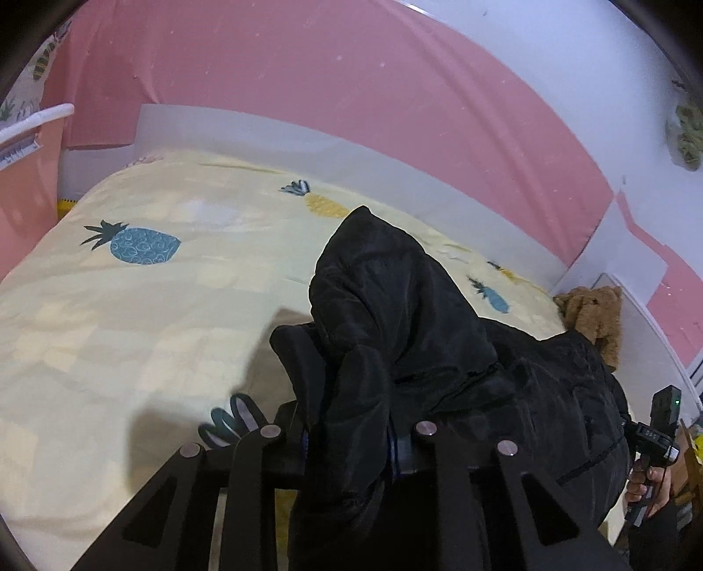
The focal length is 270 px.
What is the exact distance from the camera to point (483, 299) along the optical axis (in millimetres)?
647

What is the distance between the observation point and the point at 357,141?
1.970ft

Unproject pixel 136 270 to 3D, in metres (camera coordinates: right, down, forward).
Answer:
(-0.254, -0.042, 0.249)

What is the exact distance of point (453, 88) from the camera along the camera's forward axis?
1.644ft

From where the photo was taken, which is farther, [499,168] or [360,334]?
[499,168]

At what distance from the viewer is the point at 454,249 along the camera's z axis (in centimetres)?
78.3

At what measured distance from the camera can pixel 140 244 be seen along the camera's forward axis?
0.276m

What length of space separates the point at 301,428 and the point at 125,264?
1.045ft

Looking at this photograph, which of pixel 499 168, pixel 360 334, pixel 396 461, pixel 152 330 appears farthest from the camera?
pixel 499 168

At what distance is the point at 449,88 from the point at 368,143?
0.937 ft

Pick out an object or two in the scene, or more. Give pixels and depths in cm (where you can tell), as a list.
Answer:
- black padded jacket [395, 299]
- bed [131, 316]: 20.9 cm

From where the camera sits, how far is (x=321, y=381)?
0.341ft

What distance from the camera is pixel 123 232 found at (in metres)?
0.274

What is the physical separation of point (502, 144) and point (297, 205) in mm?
636

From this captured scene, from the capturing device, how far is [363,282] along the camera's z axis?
136 mm

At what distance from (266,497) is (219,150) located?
752 millimetres

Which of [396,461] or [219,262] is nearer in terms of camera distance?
[396,461]

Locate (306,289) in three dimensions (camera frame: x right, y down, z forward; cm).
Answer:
(-5.7, -2.3, 37.1)
